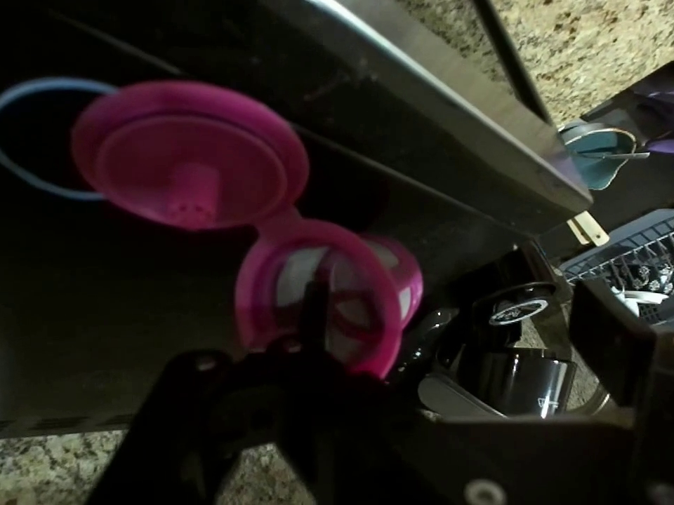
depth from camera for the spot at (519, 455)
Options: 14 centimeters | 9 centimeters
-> 9 centimeters
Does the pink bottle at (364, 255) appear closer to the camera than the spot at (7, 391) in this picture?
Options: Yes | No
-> Yes
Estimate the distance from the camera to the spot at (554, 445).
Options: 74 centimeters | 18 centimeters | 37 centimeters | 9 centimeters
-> 9 centimeters
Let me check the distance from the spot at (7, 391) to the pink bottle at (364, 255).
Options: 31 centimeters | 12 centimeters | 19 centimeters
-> 19 centimeters
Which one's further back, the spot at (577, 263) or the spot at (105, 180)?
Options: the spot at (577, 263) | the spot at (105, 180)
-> the spot at (577, 263)
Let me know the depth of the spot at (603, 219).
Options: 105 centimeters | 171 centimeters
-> 105 centimeters
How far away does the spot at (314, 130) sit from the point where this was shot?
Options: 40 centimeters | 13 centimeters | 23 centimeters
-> 13 centimeters
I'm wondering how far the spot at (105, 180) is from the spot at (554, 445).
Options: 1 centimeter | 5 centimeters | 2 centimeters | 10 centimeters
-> 10 centimeters
